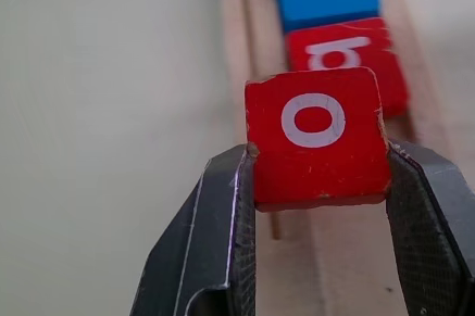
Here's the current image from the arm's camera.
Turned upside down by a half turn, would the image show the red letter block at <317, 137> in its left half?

Yes.

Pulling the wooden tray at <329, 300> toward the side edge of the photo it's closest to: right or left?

Right.

